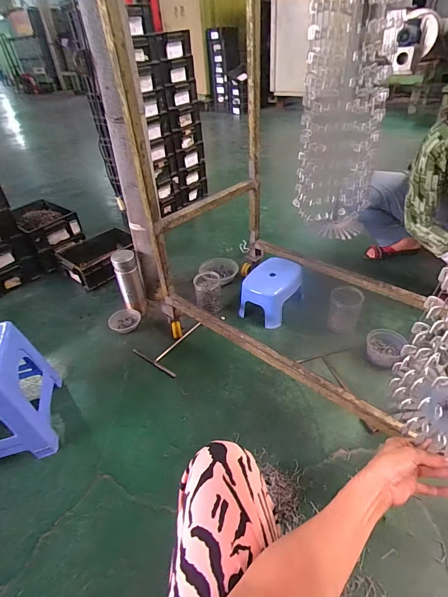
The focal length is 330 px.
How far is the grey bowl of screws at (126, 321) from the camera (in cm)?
124.4
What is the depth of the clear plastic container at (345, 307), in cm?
109.7
